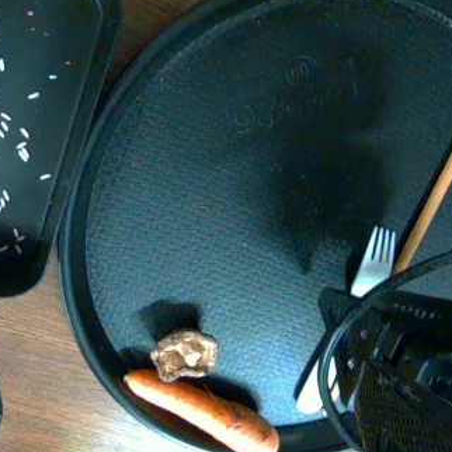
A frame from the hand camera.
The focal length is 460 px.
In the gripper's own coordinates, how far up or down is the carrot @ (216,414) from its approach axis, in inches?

7.8 down

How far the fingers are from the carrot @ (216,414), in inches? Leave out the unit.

10.2

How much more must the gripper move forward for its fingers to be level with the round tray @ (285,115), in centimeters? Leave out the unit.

22.3

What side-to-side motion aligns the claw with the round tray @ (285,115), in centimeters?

6.7 to the right

